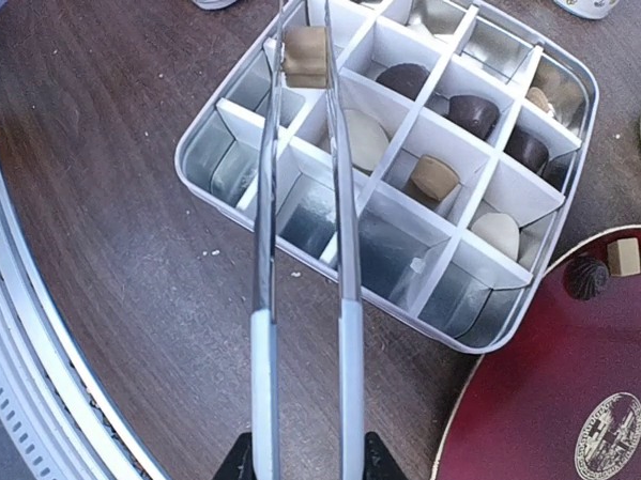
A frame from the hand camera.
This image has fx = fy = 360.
(1) Would the tan cube at x=621, y=264 survive a crop that discards the left half of the image?
Solution: yes
(2) Bucketing x into two bins where bin 0 is the left half, which does the dark chocolate at x=588, y=275 fall in, column 1 or column 0?
Solution: column 1
(3) Suppose the planner mirrors the frame horizontally. Which side, right or left, holds the tan cube at x=621, y=264?
Solution: left
